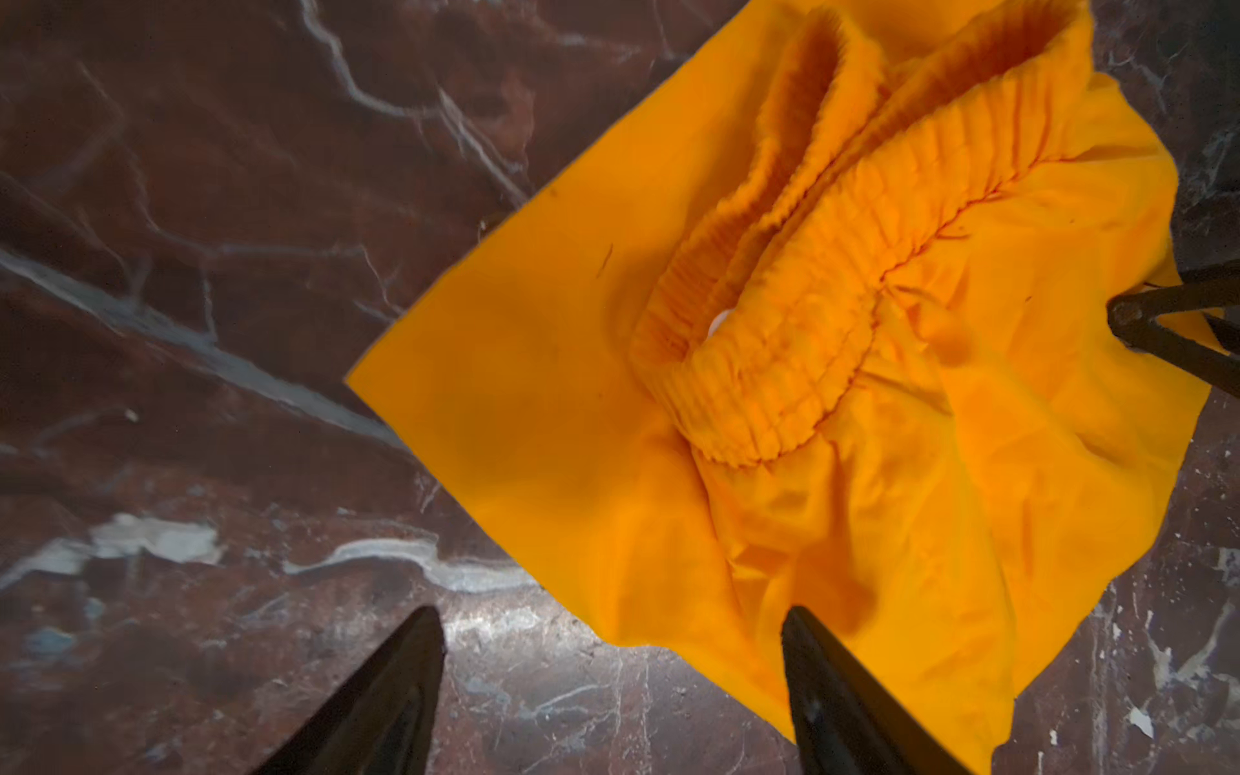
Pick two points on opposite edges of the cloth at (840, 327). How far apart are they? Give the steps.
Real size ≈ 27.2 cm
Edge pixels: (636, 109), (1096, 599)
Size in pixels = √((1096 − 636)² + (599 − 109)²) = 672 px
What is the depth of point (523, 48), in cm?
15.3
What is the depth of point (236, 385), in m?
0.14
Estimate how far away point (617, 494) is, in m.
0.15
